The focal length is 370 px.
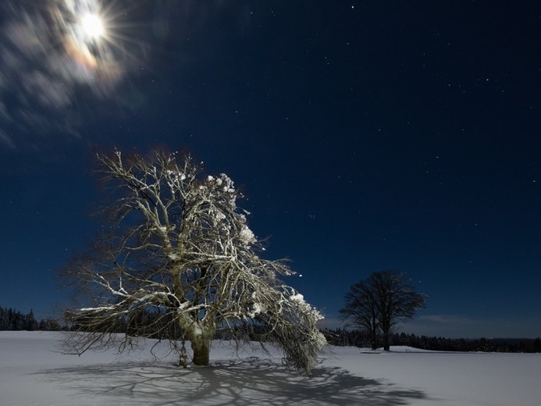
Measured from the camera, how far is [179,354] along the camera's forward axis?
1321 centimetres

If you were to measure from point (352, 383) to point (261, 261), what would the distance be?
4915 millimetres

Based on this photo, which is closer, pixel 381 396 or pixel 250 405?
pixel 250 405

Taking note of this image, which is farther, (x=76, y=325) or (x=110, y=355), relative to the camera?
(x=110, y=355)

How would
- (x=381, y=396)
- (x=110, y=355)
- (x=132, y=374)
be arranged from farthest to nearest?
1. (x=110, y=355)
2. (x=132, y=374)
3. (x=381, y=396)

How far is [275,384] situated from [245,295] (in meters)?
2.87

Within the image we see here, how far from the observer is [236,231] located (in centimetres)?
1427

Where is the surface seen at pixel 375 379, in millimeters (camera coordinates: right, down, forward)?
(3318, 5663, 11903)

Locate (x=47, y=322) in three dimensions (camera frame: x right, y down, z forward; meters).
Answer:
(-8.08, 4.32, 12.75)

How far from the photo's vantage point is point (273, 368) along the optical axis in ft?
47.6

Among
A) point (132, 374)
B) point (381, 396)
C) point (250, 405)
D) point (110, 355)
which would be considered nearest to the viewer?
point (250, 405)

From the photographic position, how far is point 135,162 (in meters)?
14.8

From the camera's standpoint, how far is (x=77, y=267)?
12978mm

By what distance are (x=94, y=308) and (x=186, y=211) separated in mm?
5000

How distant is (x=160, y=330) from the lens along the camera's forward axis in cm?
1191

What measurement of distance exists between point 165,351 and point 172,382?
1406 centimetres

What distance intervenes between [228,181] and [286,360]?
737cm

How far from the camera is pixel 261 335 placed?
12513mm

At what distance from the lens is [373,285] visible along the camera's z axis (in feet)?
116

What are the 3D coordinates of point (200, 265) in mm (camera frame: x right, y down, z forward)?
(-2774, 2480, 14200)

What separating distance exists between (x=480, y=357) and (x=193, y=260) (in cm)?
2352

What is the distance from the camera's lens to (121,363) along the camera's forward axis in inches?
583
